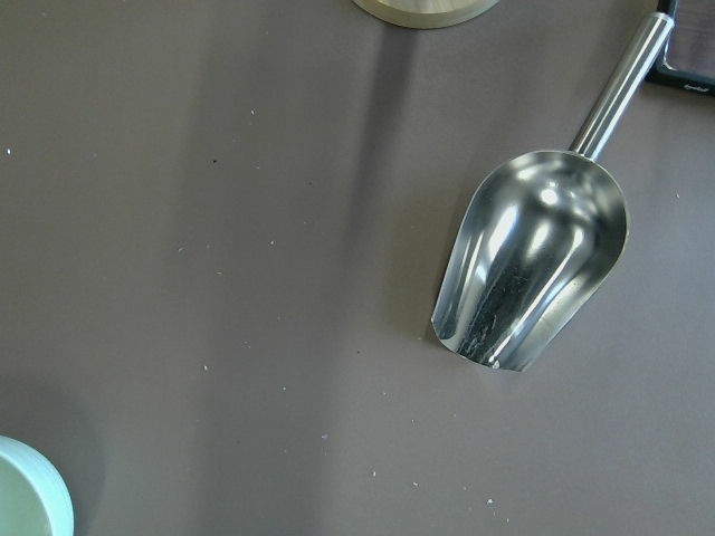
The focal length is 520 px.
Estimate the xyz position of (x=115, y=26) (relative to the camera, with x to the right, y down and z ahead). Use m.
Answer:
(-0.173, -0.171, 0.367)

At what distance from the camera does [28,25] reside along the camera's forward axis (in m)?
0.369

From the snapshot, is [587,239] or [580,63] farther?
[580,63]

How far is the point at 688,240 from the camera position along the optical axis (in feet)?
1.156

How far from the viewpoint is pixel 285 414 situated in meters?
0.359

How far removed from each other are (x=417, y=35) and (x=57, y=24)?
257mm

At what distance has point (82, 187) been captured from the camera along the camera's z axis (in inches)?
14.39

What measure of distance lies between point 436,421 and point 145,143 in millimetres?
281

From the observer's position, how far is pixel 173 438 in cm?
36.1

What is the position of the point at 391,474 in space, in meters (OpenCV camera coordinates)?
(0.022, 0.143, 0.356)

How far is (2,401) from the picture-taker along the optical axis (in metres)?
0.365

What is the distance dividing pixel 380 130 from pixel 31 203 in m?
0.253

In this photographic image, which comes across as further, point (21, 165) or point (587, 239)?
point (21, 165)

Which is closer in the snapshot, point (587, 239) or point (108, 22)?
point (587, 239)

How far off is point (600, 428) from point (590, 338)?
6.1 centimetres

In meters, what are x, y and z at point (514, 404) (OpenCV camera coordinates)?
(0.107, 0.095, 0.354)

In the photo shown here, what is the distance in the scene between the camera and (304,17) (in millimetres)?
363

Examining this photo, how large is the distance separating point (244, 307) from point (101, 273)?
10.5cm

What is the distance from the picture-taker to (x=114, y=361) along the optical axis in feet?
1.191

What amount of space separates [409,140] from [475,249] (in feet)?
0.299

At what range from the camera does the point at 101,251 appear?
14.35 inches
